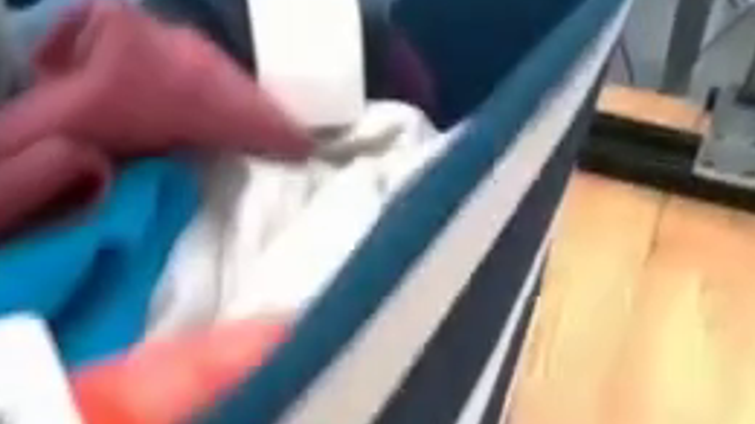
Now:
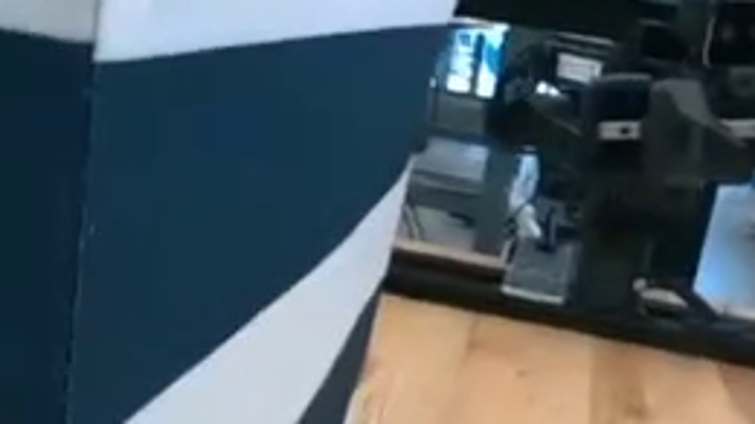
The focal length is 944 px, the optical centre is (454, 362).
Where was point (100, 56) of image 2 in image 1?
out of view
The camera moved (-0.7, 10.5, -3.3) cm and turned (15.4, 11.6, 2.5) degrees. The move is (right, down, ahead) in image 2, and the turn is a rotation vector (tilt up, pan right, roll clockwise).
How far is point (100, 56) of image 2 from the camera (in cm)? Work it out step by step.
Match in image 1: out of view, so can't triangulate
Depth ≈ 12.7 cm
